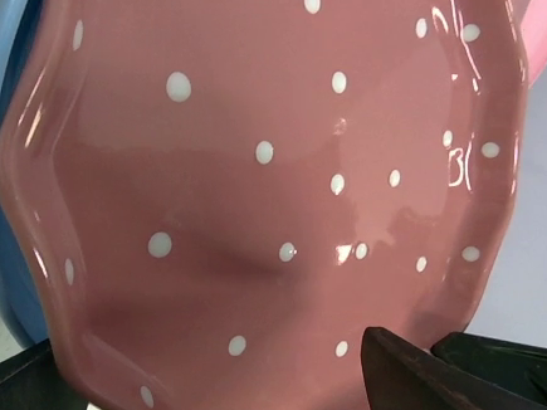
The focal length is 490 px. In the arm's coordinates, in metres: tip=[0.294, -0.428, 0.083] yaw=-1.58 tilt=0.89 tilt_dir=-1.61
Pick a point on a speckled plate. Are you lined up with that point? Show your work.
Speckled plate: at (264, 182)
Going straight down, the gripper lands at: (227, 333)
Error right in the picture ≈ 0.033 m
Error up in the picture ≈ 0.031 m
Picture right, in the arm's axes = (cos(yaw), sin(yaw)) = (cos(-1.58), sin(-1.58)) = (-0.009, -1.000)
Picture up, in the arm's axes = (-sin(yaw), cos(yaw)) = (1.000, -0.009)
Move = error right * picture right + error up * picture up = 0.033 * (-0.009, -1.000) + 0.031 * (1.000, -0.009) = (0.031, -0.033) m
Goal = tip + move = (0.294, -0.428) + (0.031, -0.033) = (0.325, -0.461) m
Length of the move = sqrt(0.031^2 + (-0.033)^2) = 0.045 m
Lined up (within 0.02 m)? 0.045 >= 0.02, so no
